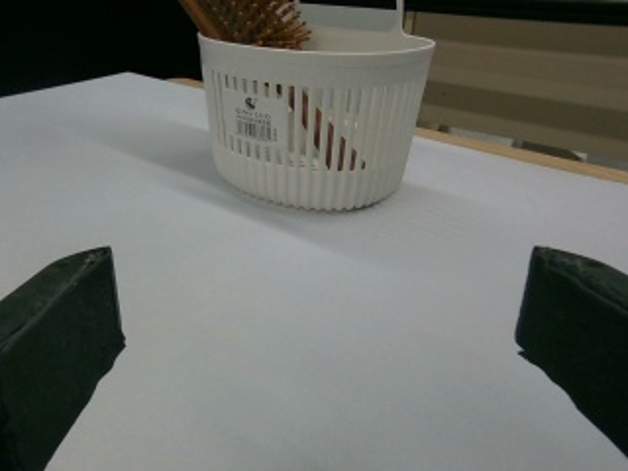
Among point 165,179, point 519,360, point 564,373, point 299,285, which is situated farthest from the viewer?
point 165,179

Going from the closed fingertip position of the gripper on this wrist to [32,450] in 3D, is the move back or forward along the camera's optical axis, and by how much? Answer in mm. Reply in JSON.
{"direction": "back", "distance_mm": 53}

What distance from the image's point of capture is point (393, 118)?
27.1 cm

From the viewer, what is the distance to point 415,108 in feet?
0.939

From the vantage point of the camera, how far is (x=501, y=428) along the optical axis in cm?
16.3

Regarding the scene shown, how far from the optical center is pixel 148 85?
56.6 cm

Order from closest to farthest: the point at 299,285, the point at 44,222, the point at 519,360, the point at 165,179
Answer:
1. the point at 519,360
2. the point at 299,285
3. the point at 44,222
4. the point at 165,179

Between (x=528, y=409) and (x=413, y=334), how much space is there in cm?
5.3

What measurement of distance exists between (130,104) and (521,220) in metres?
0.426

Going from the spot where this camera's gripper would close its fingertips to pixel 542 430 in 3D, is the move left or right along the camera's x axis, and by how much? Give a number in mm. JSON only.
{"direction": "right", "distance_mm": 85}

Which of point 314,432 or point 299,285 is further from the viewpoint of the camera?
point 299,285

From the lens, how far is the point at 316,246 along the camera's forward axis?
259 millimetres

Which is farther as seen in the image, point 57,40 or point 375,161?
point 57,40

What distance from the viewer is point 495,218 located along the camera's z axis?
0.302m

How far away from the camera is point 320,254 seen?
0.252 meters

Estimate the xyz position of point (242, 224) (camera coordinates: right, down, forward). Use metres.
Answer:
(-0.047, -0.007, 0.273)

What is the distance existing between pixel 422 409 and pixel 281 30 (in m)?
0.259

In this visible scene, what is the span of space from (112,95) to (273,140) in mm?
356

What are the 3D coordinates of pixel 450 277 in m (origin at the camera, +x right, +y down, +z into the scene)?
(0.075, 0.023, 0.242)

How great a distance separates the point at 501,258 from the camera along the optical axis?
0.262 metres

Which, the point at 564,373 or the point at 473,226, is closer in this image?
the point at 564,373

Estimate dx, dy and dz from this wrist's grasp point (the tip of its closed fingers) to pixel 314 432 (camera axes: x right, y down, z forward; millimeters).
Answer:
(1, 63, 42)

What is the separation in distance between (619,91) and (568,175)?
104.1 cm

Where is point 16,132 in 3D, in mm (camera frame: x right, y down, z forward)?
(-288, -100, 388)

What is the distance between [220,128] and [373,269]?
0.144 meters

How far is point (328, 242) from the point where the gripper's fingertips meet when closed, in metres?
0.152

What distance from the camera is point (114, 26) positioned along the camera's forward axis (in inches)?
41.17
